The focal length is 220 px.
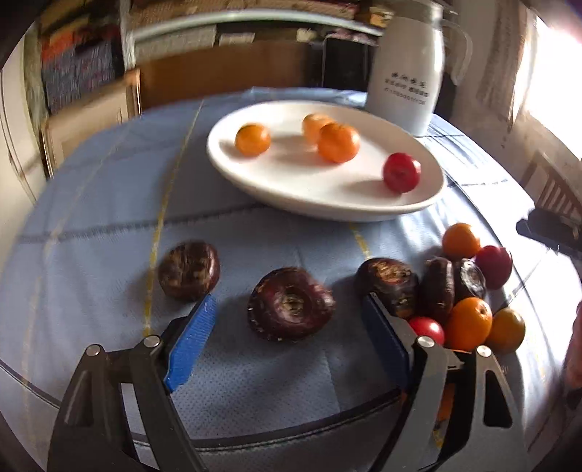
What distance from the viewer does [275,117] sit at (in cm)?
28.0

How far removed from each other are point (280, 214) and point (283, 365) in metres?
0.115

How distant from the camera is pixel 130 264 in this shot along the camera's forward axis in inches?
5.49

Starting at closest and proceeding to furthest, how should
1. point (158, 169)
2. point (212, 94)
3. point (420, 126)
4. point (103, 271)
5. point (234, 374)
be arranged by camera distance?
point (234, 374)
point (103, 271)
point (158, 169)
point (420, 126)
point (212, 94)

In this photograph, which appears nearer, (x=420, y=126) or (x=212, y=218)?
(x=212, y=218)

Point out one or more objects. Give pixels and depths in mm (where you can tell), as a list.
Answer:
- thermos jug [404, 80]: 268 mm
- tablecloth [91, 254]
- plate [327, 203]: 133 mm
- blue checked desk cloth [109, 254]: 143 mm

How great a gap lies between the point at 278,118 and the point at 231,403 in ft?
1.046

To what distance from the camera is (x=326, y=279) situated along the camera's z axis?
5.61 inches

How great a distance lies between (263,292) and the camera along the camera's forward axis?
4.34 inches

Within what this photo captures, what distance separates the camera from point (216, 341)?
113mm

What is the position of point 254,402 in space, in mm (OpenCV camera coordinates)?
(-17, 85, 92)

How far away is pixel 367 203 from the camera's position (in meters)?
0.184

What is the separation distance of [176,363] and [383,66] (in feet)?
1.502

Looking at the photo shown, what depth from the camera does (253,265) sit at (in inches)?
5.81

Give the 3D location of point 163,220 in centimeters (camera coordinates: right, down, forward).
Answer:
(-10.6, -1.6, 17.1)

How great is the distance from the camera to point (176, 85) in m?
0.735

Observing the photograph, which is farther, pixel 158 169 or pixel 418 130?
pixel 418 130

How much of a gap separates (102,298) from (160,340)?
0.102 m
